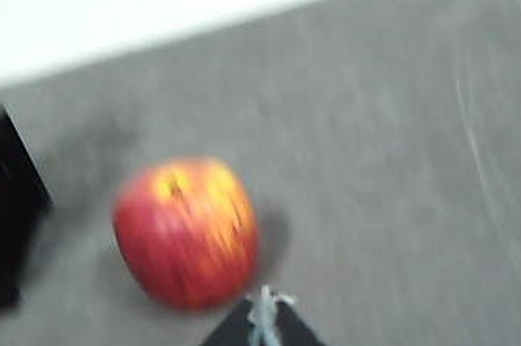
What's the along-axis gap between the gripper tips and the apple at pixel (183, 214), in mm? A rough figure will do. 199 mm.
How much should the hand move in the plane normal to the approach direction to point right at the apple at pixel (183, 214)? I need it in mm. Left: 42 mm; down: 69 mm.
